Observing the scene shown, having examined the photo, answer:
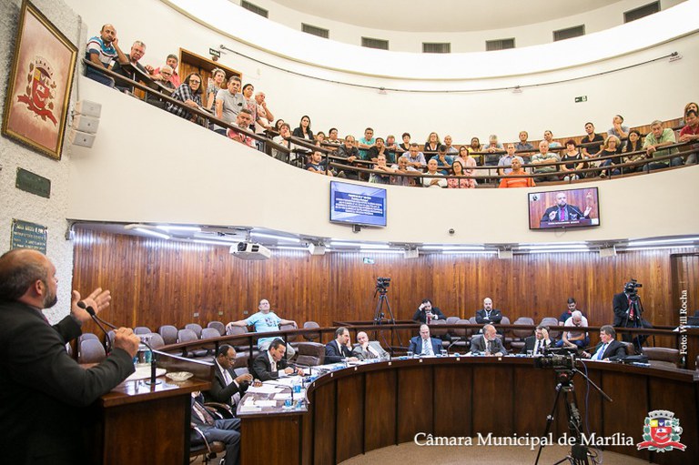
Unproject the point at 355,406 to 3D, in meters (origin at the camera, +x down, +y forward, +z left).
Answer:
(2.28, 6.09, -0.08)

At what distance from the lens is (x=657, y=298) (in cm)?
1029

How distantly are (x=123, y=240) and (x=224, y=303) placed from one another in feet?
8.89

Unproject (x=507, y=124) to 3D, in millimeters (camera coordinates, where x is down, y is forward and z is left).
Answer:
(-3176, 13602, -4631)

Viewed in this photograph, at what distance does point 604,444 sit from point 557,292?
5.68 metres

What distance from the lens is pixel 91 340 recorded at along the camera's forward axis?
631 centimetres

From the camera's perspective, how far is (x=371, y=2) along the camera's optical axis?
512 inches

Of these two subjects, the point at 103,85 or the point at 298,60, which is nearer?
the point at 103,85

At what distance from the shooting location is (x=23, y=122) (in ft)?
11.4

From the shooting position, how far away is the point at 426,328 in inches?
308

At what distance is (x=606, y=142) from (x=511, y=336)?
15.3 feet

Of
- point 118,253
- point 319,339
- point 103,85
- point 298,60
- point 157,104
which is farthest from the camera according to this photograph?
point 298,60

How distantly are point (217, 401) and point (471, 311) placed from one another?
27.8 feet

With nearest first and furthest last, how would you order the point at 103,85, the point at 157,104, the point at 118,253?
1. the point at 103,85
2. the point at 157,104
3. the point at 118,253

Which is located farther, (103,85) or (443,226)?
(443,226)

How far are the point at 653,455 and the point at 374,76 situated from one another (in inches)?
440

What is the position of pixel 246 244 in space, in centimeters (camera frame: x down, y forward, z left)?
(19, 755, 168)

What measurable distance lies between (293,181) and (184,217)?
102 inches

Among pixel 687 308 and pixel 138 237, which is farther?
pixel 687 308

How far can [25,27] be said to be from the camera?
3367 millimetres

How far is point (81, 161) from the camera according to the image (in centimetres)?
483

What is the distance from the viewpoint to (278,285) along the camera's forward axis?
35.8ft

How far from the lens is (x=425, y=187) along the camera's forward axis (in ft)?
34.1
